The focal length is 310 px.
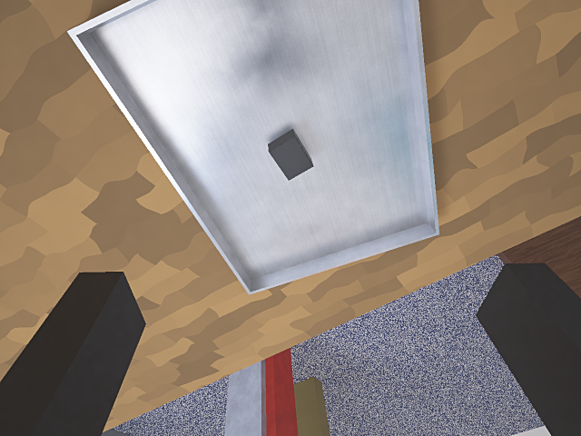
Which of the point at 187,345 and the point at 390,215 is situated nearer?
the point at 390,215

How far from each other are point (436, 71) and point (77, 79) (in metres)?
0.264

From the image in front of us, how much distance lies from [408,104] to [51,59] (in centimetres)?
26.1

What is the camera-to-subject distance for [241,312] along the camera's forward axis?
381mm

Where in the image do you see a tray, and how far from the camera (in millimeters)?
(262, 90), 229 millimeters

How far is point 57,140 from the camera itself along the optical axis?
0.790 feet

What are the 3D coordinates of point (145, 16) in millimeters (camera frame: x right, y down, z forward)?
(-94, -130, 197)

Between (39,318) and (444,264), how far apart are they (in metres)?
0.479

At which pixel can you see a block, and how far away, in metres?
(290, 154), 0.243 metres

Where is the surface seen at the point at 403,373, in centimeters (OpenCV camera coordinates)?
(86.1, 118.6, 232.7)

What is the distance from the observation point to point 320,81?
22.9 centimetres

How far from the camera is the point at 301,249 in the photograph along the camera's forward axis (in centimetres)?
32.4

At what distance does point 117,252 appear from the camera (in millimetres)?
310

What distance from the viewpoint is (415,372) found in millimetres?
2334

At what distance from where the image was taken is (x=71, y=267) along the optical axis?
31.6cm

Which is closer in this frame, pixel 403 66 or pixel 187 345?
pixel 403 66

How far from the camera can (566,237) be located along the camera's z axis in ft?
4.280

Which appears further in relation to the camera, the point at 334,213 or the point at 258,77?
the point at 334,213

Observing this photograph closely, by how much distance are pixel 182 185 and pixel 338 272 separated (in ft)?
0.646
